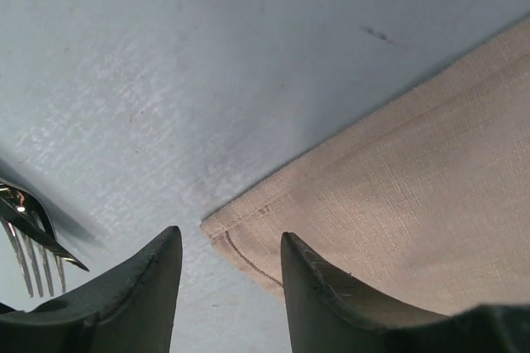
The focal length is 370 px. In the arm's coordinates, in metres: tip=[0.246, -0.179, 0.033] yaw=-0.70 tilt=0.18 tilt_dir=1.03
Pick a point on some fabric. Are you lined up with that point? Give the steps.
Fabric: at (435, 200)
Going straight down, the gripper lands at: (229, 203)
Gap right in the picture ≈ 0.091 m
Gap up in the picture ≈ 0.005 m
Picture right, in the arm's axes = (cos(yaw), sin(yaw)) = (cos(-0.70), sin(-0.70)) = (0.765, -0.644)
Picture up, in the arm's axes = (-sin(yaw), cos(yaw)) = (0.644, 0.765)
Move = gap right × picture right + gap up × picture up = 0.091 × (0.765, -0.644) + 0.005 × (0.644, 0.765) = (0.073, -0.055) m
Goal = tip + move = (0.246, -0.179) + (0.073, -0.055) = (0.319, -0.234) m
Distance to move = √(0.073² + (-0.055)²) = 0.091 m
Lined up (within 0.02 m)? 0.091 ≥ 0.02, so no
